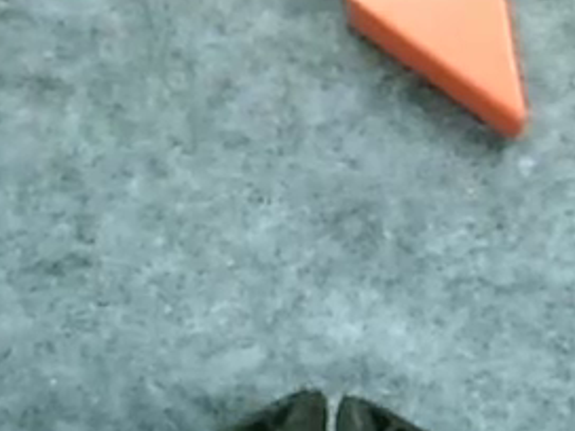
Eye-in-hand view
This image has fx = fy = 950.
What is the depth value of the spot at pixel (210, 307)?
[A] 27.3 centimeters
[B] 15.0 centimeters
[B] 15.0 centimeters
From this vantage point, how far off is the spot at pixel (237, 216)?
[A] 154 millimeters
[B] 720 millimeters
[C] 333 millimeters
[A] 154 millimeters
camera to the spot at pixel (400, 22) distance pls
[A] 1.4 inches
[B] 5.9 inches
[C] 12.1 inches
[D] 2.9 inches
[B] 5.9 inches
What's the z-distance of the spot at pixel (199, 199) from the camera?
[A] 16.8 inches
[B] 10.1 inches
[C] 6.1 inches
[C] 6.1 inches
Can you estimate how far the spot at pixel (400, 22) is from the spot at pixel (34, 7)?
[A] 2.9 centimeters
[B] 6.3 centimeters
[B] 6.3 centimeters
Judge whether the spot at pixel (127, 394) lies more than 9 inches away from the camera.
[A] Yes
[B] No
[B] No
